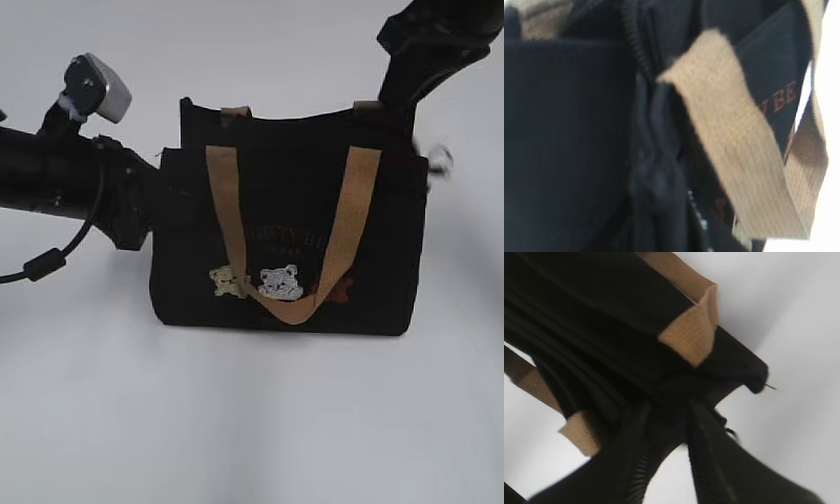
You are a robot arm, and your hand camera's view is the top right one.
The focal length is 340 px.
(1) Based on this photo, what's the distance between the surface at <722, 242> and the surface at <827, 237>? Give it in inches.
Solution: 7 in.
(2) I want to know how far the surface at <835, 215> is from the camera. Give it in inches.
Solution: 9 in.
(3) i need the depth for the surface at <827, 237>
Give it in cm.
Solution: 23 cm.
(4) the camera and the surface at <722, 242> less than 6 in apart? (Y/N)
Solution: Y.
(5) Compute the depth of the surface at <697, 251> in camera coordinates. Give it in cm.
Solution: 9 cm.
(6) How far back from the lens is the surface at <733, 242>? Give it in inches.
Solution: 3 in.
